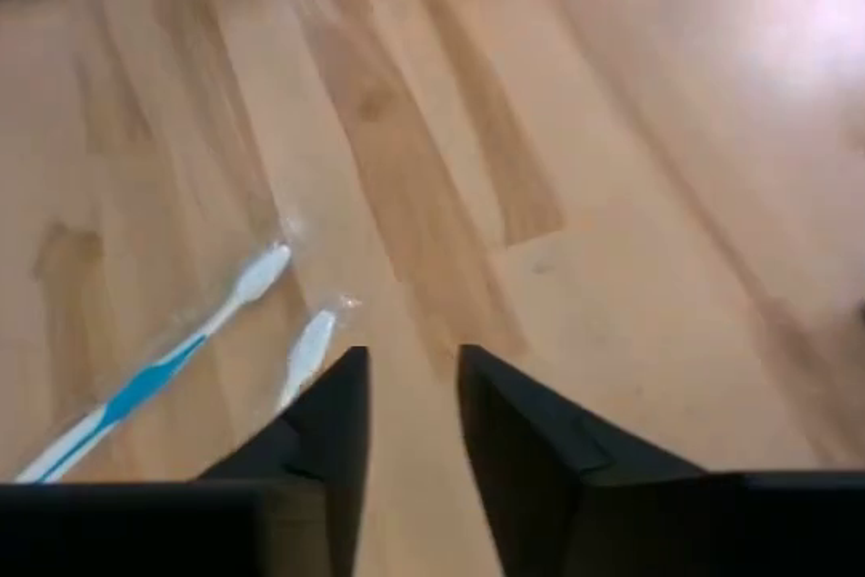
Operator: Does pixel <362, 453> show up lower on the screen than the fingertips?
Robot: Yes
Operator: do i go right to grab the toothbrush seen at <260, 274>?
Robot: No
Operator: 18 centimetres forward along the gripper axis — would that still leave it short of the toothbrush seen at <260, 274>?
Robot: No
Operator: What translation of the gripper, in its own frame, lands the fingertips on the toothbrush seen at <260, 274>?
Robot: Left 6.3 centimetres, down 2.5 centimetres, forward 13.0 centimetres
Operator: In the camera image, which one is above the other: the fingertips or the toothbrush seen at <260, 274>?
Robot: The toothbrush seen at <260, 274>
